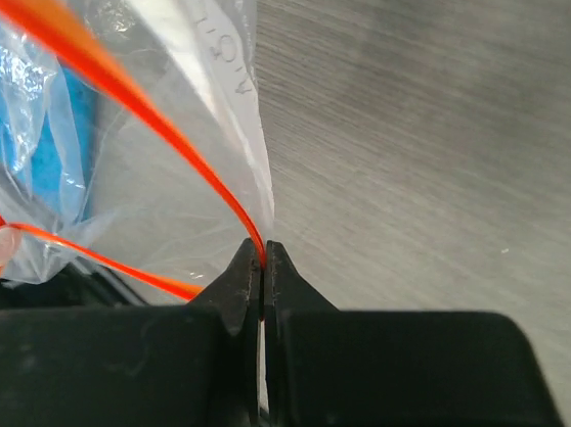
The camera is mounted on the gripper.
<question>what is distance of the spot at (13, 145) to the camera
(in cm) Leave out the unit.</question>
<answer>42.6</answer>
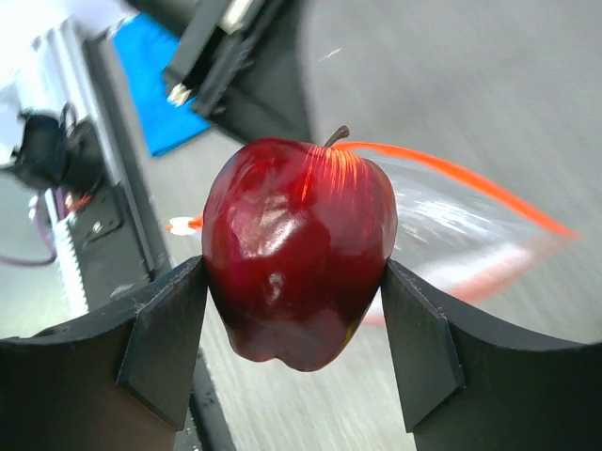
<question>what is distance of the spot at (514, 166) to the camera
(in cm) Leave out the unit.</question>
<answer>43.9</answer>
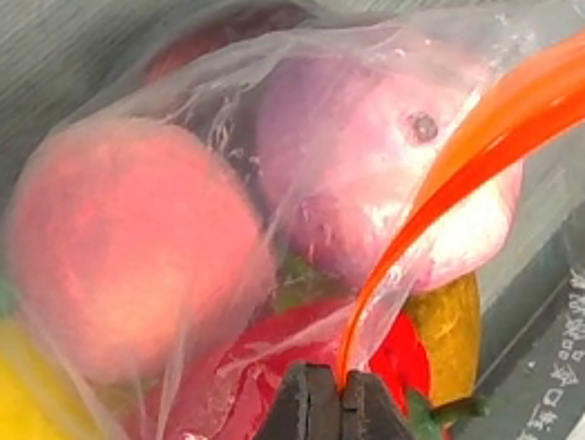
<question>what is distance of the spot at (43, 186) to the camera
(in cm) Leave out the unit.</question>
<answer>22.8</answer>
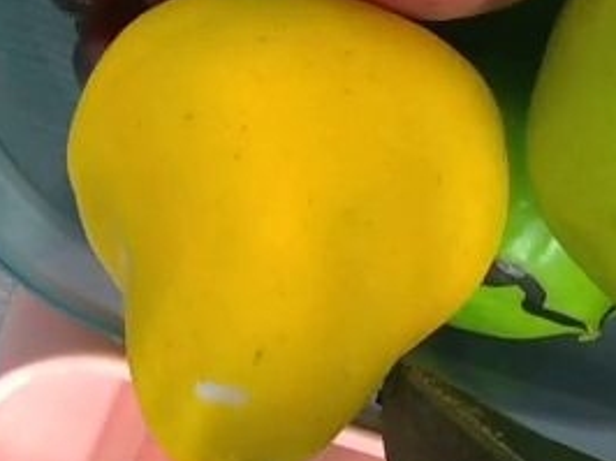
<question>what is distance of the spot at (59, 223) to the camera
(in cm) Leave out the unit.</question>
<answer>17.5</answer>
